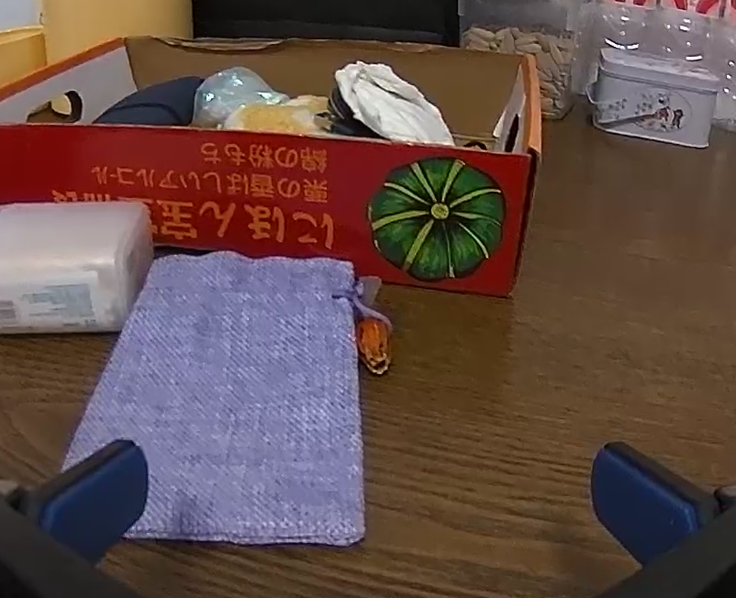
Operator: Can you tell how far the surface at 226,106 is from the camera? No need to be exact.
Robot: 40 centimeters or so.
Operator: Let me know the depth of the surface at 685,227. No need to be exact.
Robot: Depth: 39 centimeters.
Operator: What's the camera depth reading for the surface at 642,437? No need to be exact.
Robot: The camera is 23 centimeters from the surface at 642,437.
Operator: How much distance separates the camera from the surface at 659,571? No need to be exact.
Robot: The surface at 659,571 sits about 7 centimeters away.
